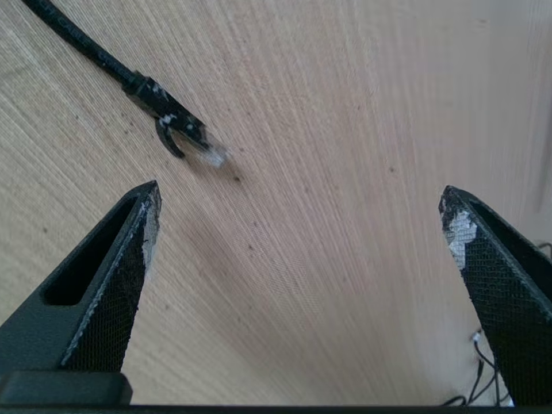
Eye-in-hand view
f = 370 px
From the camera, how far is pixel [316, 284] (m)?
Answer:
Depth: 0.231 metres.
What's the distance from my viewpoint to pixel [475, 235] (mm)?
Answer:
Approximately 99 millimetres.
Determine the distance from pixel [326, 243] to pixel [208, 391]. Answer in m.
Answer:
Roughly 0.112 metres.
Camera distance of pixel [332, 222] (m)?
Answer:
Maybe 0.217 metres.
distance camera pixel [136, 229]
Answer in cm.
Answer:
It's about 9.5 centimetres away.
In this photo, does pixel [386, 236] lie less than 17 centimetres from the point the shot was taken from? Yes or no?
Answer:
no
